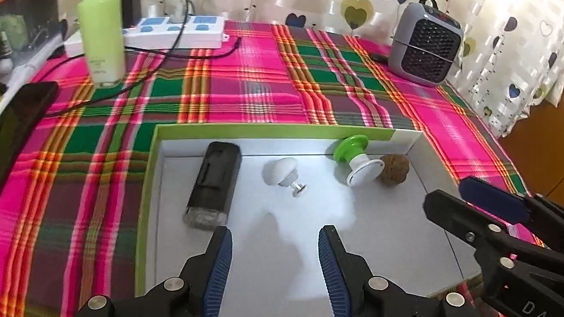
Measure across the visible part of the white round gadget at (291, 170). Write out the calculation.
True span ≈ 2.1 cm
Opposite edges: (284, 186), (296, 161)
Span in pixels = √((296 − 284)² + (186 − 161)²) = 28 px
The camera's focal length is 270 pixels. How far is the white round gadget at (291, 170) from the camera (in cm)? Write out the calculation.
Distance from the camera = focal length × true span / span in pixels = 270 × 2.1 / 28 = 20.2 cm
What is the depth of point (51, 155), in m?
0.179
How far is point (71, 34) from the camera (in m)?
0.349
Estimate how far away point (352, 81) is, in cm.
33.8
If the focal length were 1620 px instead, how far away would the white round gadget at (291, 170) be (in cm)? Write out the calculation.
Distance from the camera = focal length × true span / span in pixels = 1620 × 2.1 / 28 = 121.5 cm
